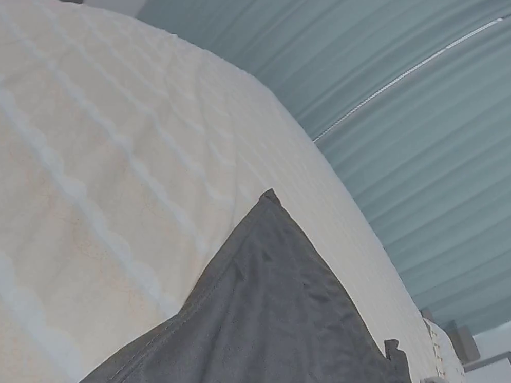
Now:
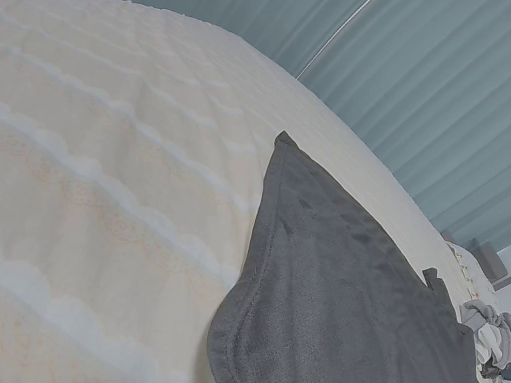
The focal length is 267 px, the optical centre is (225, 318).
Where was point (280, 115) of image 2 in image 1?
[275, 173]
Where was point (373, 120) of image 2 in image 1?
[379, 192]
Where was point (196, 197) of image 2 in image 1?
[160, 232]
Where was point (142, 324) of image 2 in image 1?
[77, 324]
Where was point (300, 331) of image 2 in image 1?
[220, 365]
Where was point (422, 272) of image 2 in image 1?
[384, 341]
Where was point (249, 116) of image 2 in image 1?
[243, 168]
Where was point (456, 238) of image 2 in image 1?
[435, 317]
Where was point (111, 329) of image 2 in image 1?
[52, 321]
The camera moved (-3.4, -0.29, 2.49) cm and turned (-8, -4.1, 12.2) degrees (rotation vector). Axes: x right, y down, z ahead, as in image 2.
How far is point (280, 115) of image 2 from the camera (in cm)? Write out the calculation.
Match in image 1: (275, 173)
Lens distortion: too large to triangulate
Depth ≈ 39.6 cm
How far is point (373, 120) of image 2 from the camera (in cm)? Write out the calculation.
Match in image 1: (379, 192)
Lens distortion: too large to triangulate
Depth ≈ 113.3 cm
